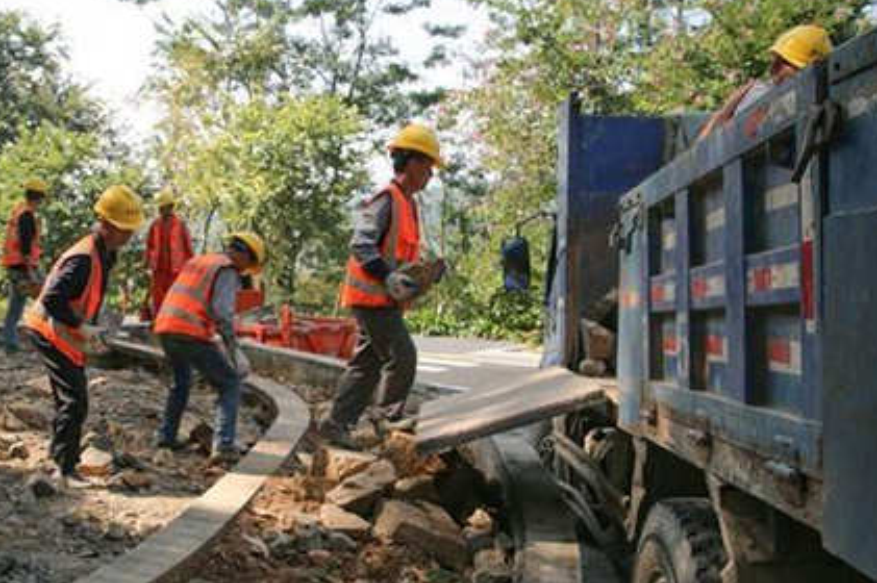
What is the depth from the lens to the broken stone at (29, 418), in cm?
612.1
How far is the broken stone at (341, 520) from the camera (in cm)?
462.9
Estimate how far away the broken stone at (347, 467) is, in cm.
530.5
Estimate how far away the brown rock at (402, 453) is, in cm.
541.0
